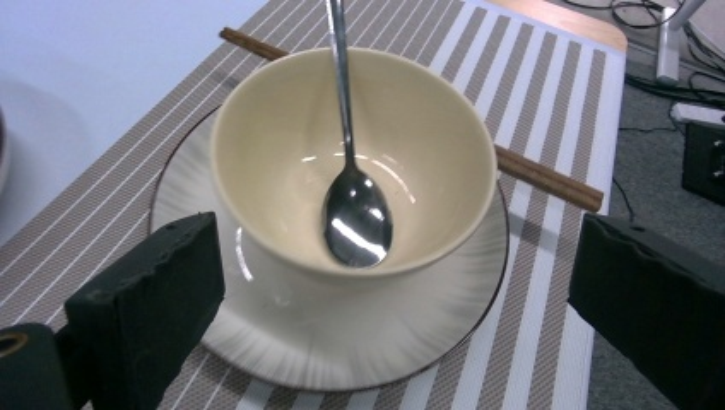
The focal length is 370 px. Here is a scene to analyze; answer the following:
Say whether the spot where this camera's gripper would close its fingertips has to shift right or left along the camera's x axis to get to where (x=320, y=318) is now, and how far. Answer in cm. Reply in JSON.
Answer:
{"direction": "left", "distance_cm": 2.9}

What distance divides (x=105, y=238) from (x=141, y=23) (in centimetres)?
18.8

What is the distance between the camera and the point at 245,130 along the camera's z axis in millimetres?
185

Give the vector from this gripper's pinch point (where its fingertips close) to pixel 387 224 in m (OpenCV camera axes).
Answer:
(0.005, 0.005, 0.090)

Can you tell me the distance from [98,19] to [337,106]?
9.12 inches

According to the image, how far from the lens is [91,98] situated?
0.816ft

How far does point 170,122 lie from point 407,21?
8.42 inches

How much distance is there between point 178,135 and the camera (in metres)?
0.239

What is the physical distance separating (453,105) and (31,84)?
0.278 metres

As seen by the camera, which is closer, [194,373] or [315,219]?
[194,373]

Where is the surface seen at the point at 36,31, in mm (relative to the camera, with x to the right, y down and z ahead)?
(-241, -128, 274)

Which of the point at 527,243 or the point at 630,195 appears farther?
the point at 630,195

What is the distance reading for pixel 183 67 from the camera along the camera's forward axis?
271mm

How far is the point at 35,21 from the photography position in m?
0.280

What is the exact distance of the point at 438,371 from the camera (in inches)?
7.22

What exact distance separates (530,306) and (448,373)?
0.061 m

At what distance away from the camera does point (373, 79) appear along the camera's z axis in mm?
195

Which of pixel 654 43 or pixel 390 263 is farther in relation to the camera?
pixel 654 43

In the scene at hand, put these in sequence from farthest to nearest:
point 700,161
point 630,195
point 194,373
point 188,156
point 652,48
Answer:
point 652,48, point 700,161, point 630,195, point 188,156, point 194,373

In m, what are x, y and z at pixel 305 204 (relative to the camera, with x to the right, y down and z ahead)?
(-0.032, 0.000, 0.212)

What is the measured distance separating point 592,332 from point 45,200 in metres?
0.314

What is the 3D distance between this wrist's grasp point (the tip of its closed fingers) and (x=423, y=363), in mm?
78

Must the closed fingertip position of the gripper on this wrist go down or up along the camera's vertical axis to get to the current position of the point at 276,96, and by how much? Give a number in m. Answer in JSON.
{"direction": "up", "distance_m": 0.061}

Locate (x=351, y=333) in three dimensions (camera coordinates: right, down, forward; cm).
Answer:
(-0.5, 6.3, 18.0)

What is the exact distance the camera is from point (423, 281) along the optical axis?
0.646ft

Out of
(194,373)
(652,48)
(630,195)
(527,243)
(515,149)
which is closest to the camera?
(194,373)

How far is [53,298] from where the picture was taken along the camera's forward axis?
183 millimetres
